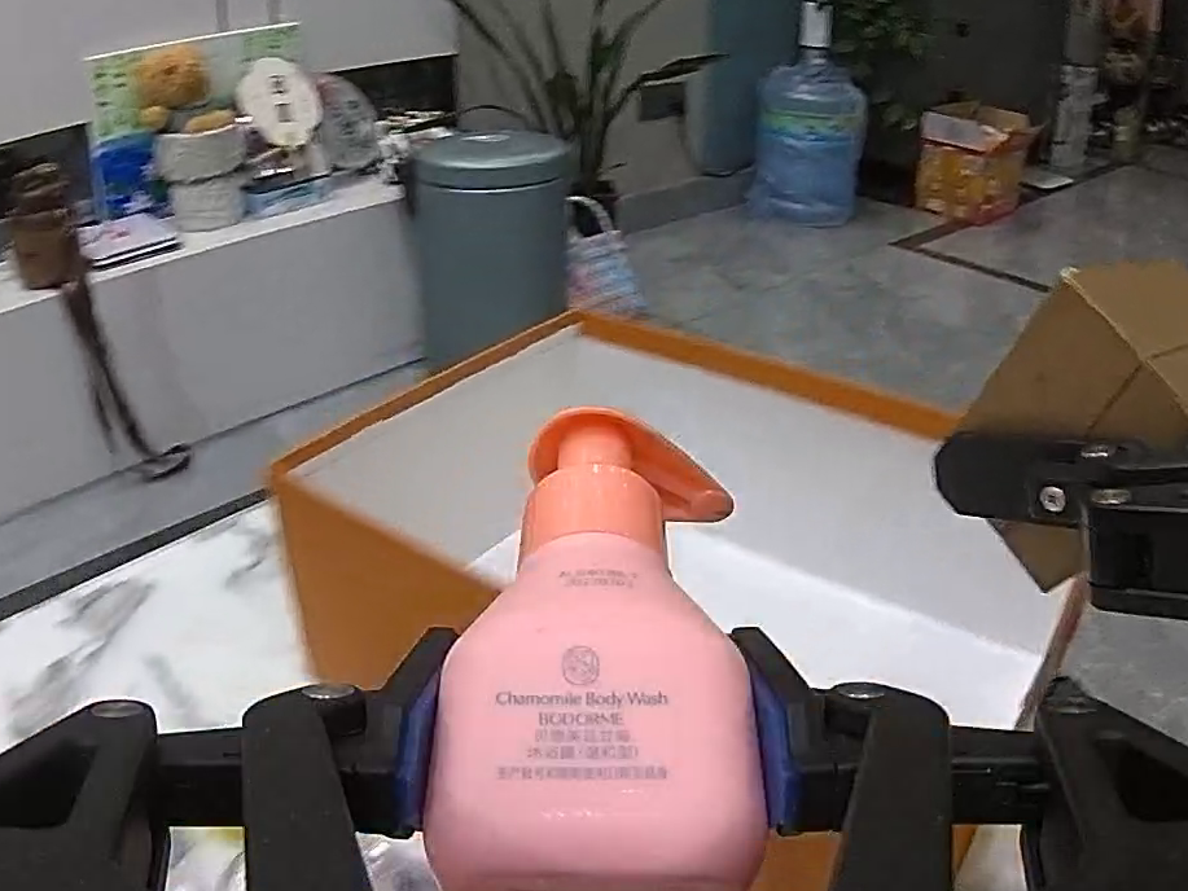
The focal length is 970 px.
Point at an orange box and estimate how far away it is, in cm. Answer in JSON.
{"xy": [841, 552], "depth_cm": 47.1}
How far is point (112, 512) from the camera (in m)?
1.27
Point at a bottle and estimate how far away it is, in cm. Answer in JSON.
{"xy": [596, 780], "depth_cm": 10.5}
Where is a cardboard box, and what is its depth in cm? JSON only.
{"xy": [970, 166], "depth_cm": 241.7}
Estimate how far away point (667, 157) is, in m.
2.33
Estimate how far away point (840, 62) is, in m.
2.44
